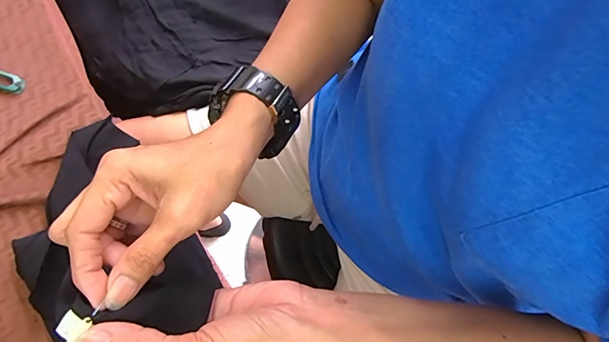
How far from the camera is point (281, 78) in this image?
0.943ft

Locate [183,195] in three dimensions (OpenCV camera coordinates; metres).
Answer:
(-0.070, 0.014, 0.219)

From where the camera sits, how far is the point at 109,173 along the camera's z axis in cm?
21.1

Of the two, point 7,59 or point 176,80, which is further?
point 176,80

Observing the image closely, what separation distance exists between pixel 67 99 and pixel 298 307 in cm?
35.7

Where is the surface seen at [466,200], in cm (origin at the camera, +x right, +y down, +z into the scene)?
(10.4, 1.9, 26.7)

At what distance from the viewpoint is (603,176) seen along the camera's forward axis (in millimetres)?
209

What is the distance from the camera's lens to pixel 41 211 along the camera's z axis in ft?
1.200

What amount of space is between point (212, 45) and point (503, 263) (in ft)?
1.530

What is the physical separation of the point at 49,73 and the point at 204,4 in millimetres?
247

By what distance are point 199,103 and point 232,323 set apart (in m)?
0.388

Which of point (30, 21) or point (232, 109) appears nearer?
point (232, 109)

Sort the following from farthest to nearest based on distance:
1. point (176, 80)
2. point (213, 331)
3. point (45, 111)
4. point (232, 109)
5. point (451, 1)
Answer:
1. point (176, 80)
2. point (45, 111)
3. point (232, 109)
4. point (451, 1)
5. point (213, 331)

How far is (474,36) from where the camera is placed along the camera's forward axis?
0.233m

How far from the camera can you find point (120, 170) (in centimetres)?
21.2

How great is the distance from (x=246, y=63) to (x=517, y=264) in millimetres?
438

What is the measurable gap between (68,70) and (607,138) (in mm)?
479

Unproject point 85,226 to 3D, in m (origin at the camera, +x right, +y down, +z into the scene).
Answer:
(-0.122, 0.031, 0.206)

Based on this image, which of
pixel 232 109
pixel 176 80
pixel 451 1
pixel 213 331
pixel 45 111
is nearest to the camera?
pixel 213 331

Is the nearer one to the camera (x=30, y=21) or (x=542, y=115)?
(x=542, y=115)

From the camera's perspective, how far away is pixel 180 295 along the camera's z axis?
0.236m

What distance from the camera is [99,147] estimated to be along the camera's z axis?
386mm

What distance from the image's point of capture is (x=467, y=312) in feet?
0.913
